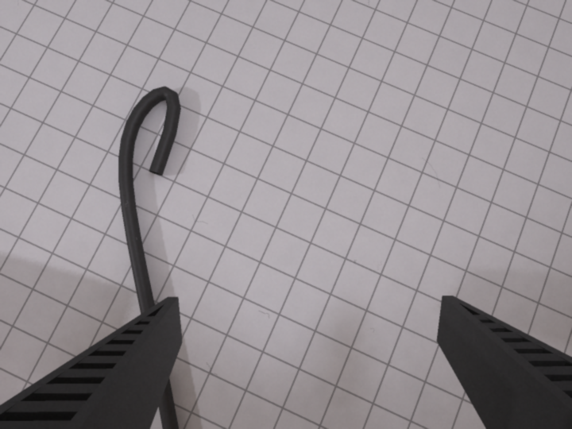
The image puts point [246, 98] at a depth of 192 millimeters.
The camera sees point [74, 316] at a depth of 175 millimeters.
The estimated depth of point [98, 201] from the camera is 183 millimeters.
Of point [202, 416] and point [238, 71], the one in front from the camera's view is point [202, 416].
